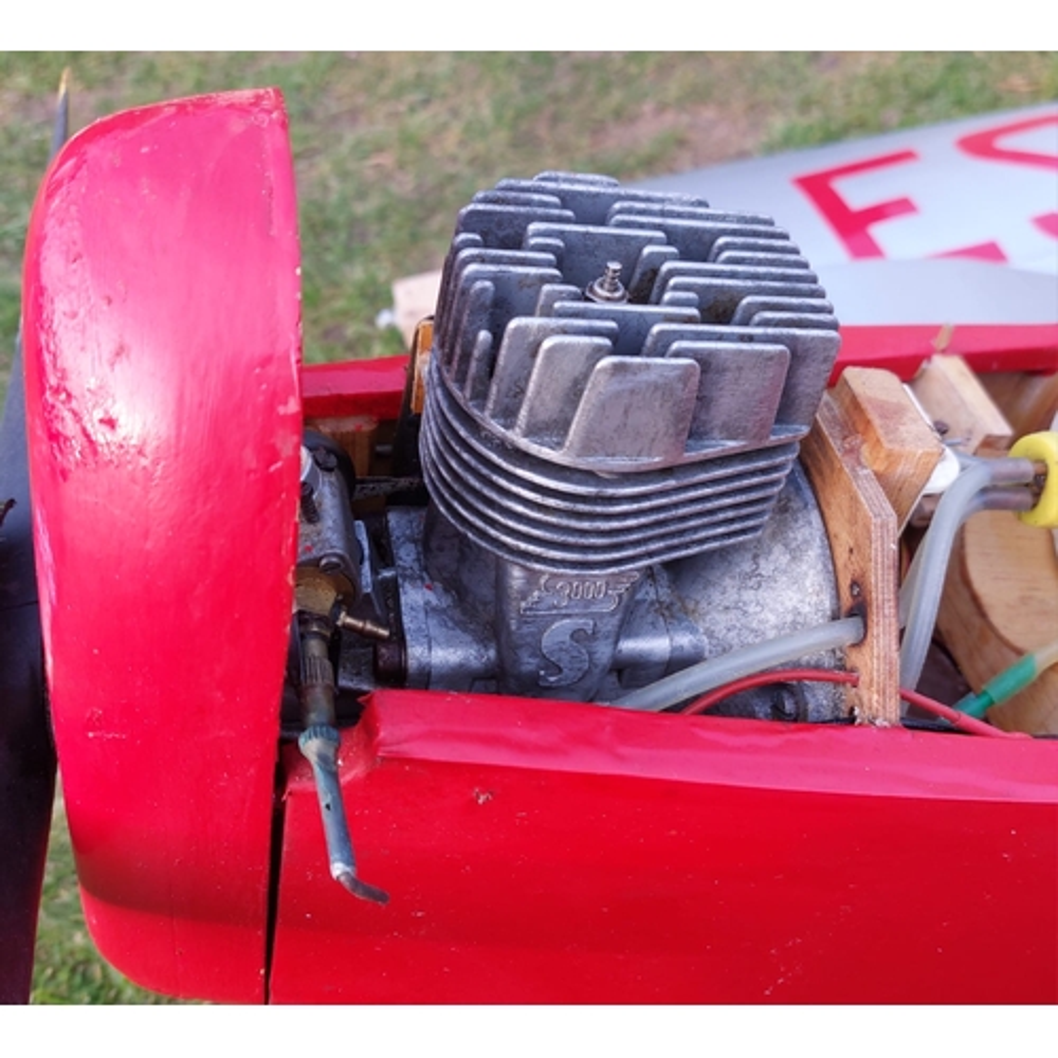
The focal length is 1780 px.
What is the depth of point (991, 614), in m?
0.411
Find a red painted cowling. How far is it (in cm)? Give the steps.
Location: (170, 517)
Endpoints: (163, 104), (176, 993)
Size in pixels = √((176 - 163)² + (993 - 104)²) = 889 px
Actual size ≈ 13.4 cm
Distance from the camera = focal length × actual size / size in pixels = 1780 × 13.4 / 889 = 26.8 cm
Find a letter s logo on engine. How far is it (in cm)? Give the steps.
Location: (566, 652)
Endpoints: (555, 686), (574, 618)
Size in pixels = √((574 - 555)² + (686 - 618)²) = 71 px
Actual size ≈ 1.3 cm
Distance from the camera = focal length × actual size / size in pixels = 1780 × 1.3 / 71 = 32.6 cm
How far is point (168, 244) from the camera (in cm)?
26.2
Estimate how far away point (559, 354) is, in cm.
28.2
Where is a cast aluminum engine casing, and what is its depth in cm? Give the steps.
Location: (612, 445)
Endpoints: (570, 695), (659, 195)
Size in pixels = √((659 - 570)² + (695 - 195)²) = 508 px
Actual size ≈ 8.7 cm
Distance from the camera = focal length × actual size / size in pixels = 1780 × 8.7 / 508 = 30.5 cm
